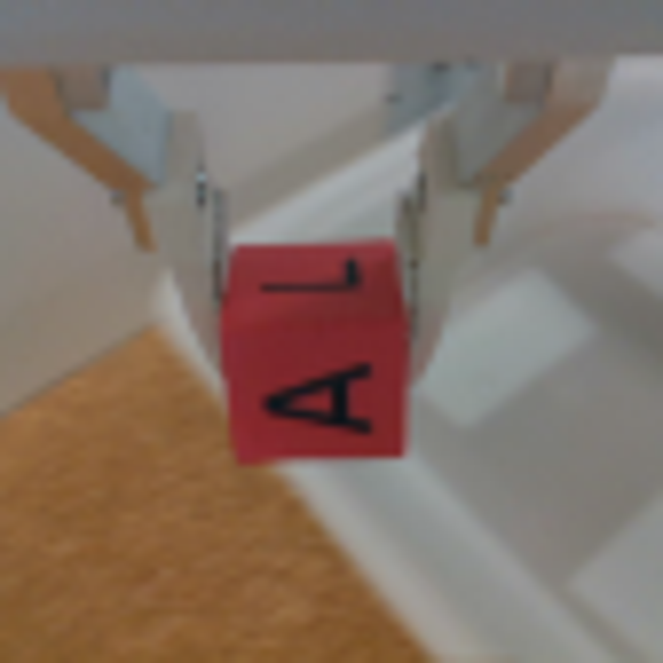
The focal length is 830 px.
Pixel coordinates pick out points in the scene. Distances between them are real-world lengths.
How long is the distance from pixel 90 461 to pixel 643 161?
312mm

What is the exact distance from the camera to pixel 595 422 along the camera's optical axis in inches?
14.61

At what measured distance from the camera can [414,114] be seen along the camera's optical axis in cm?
49.0

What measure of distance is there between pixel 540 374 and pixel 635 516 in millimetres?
75

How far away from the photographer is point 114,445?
394mm

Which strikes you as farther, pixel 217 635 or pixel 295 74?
pixel 295 74

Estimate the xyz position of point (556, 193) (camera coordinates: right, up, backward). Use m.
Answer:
(0.109, 0.070, -0.420)

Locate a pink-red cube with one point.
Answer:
[327, 351]

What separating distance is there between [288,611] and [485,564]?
0.277 ft

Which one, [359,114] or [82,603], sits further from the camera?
[359,114]

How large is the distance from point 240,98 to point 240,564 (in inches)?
8.57

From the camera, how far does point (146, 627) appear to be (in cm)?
34.4

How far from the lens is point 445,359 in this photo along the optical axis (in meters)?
0.389

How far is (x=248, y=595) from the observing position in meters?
0.350

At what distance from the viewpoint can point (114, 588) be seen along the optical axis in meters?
0.354

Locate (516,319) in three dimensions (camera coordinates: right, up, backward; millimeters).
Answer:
(86, 6, -404)

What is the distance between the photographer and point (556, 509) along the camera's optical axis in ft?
1.138

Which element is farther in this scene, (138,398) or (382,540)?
(138,398)
